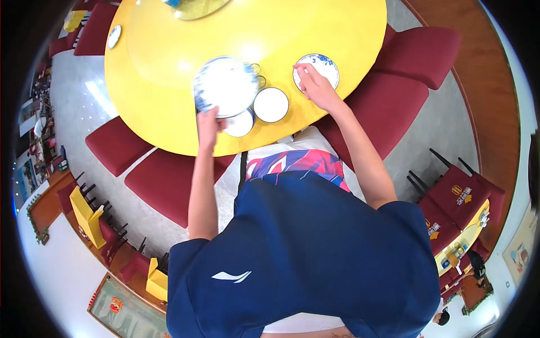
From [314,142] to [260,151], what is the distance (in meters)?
0.210

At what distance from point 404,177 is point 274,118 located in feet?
5.532

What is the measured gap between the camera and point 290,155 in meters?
0.520

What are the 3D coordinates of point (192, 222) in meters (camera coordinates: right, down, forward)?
(-0.221, 0.126, 0.386)

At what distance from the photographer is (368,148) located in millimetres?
336

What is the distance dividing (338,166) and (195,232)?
1.447ft

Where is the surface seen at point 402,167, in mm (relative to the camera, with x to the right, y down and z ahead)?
(1257, -56, 1438)

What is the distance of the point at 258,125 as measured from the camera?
0.640 m

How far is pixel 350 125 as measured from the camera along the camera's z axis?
34.2 centimetres

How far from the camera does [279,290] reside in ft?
0.497

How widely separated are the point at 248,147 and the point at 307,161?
301mm

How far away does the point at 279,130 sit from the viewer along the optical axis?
0.655 meters

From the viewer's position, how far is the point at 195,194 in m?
0.403

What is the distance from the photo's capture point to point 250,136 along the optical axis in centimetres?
66.0

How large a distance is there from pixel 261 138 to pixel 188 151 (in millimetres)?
386

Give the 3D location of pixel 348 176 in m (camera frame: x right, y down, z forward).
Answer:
(0.238, 0.013, 0.558)

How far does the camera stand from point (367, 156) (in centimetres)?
33.6

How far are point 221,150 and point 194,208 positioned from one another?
34.9 centimetres

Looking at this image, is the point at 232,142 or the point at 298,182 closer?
the point at 298,182
